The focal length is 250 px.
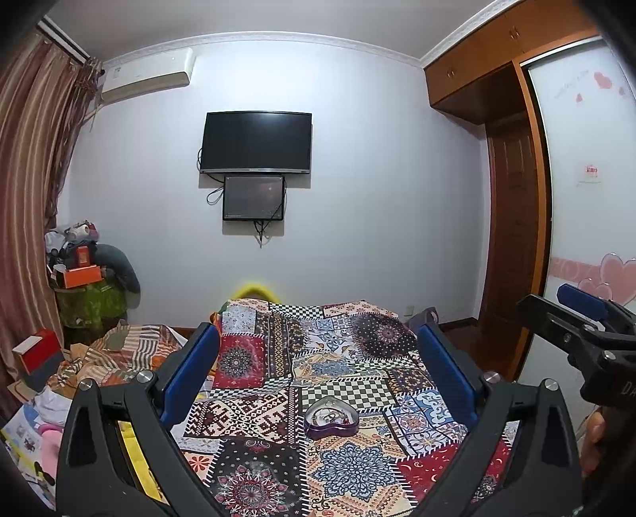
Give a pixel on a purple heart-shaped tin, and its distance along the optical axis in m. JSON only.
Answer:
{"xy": [332, 418], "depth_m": 0.384}

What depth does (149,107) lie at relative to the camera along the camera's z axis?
49.98 inches

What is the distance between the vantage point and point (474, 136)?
183.1 centimetres

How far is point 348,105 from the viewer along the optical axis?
1575 mm

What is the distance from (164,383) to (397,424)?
47.3 cm

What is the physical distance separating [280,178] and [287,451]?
1461 millimetres

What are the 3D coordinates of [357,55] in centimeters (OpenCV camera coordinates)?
(32.6, -168.1, 151.0)

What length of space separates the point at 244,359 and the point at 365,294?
1248 millimetres

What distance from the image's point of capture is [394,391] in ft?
1.633

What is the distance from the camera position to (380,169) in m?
1.693

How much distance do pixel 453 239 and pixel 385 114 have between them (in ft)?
3.925

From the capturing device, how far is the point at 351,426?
356 millimetres

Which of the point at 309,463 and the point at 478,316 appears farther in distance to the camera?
the point at 478,316

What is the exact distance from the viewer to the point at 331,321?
1.009m

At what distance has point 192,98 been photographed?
1.340 meters

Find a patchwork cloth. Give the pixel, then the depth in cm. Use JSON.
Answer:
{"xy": [318, 397], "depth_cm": 46.6}

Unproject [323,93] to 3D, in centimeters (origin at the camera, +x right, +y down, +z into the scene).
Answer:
(3.3, -120.6, 152.6)

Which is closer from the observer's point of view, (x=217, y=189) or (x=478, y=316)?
(x=217, y=189)

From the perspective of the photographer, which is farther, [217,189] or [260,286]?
[260,286]
